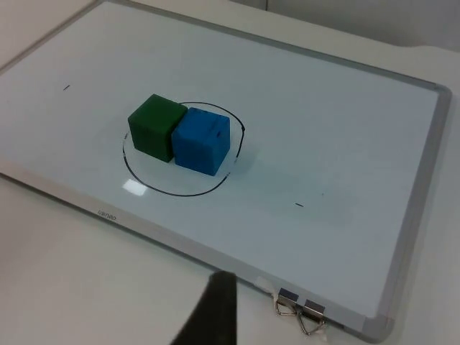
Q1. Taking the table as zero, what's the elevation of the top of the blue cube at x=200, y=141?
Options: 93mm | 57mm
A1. 57mm

